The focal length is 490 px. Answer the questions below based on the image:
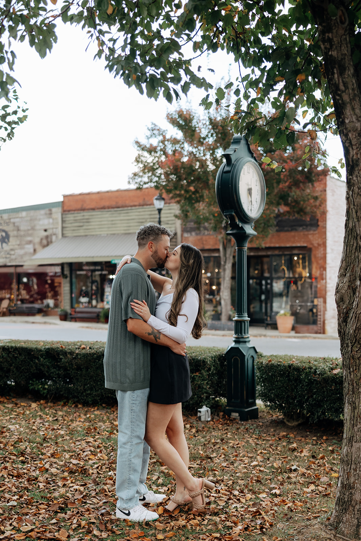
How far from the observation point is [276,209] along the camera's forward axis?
66.5 feet

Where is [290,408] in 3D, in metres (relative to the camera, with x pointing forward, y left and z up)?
(5.97, -1.34, -1.69)

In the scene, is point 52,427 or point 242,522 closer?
point 242,522

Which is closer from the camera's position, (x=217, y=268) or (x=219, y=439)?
(x=219, y=439)

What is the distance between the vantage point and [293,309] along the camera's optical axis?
69.8 ft

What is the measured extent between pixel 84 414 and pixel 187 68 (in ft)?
15.7

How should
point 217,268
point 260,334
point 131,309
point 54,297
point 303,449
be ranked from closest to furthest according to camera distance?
point 131,309 < point 303,449 < point 260,334 < point 217,268 < point 54,297

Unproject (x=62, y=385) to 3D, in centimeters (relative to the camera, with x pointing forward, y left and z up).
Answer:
(738, 178, -174)

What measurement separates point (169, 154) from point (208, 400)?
15.3 metres

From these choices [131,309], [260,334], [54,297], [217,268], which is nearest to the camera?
[131,309]

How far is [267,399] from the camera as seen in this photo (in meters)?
6.16

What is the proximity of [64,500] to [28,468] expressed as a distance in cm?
92

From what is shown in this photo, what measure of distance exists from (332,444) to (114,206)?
898 inches

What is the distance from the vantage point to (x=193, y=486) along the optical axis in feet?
12.1

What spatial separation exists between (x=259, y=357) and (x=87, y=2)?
4694mm

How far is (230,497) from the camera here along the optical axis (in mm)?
4094

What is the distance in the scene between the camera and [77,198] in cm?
2834

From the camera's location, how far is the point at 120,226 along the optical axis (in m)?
26.6

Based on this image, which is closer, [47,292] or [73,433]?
[73,433]

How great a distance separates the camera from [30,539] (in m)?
3.34

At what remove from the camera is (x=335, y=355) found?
12.8 m

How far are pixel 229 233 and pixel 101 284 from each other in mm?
21536

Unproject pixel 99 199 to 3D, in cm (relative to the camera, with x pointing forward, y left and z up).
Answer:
(2758, 455, 401)
